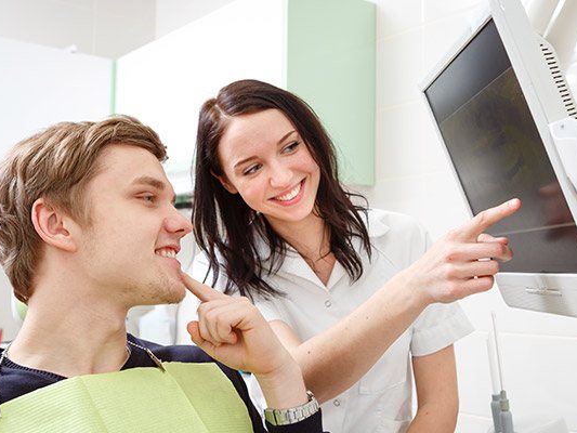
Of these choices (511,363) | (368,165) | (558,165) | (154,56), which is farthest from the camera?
(154,56)

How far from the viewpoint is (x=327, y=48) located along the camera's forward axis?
2.25m

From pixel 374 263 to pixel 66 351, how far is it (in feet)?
2.15

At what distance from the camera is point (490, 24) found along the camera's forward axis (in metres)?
0.91

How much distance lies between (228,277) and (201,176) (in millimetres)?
215

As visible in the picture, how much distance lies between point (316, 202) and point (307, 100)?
30.0 inches

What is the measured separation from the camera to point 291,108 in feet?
4.67

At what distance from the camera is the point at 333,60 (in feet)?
7.42

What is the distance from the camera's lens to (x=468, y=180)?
1233 mm

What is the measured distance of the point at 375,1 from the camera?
2402mm

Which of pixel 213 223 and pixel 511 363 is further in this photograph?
pixel 511 363

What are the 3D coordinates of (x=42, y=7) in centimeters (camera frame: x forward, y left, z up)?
(342, 119, 101)

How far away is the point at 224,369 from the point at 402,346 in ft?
1.22

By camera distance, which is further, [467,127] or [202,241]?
[202,241]

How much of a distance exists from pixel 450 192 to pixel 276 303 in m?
0.84

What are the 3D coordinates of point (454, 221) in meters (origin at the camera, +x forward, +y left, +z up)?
(2.08, -0.49, -0.01)

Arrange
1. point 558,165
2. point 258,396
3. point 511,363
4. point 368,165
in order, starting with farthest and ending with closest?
1. point 368,165
2. point 511,363
3. point 258,396
4. point 558,165

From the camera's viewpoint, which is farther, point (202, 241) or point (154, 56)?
point (154, 56)

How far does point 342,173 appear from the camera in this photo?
7.35ft

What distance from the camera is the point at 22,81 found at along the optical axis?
2.82m

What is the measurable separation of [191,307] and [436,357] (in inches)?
62.1

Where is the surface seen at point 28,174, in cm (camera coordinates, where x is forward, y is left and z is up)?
(117, 43, 7)

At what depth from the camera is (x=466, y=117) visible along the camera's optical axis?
1.12 meters
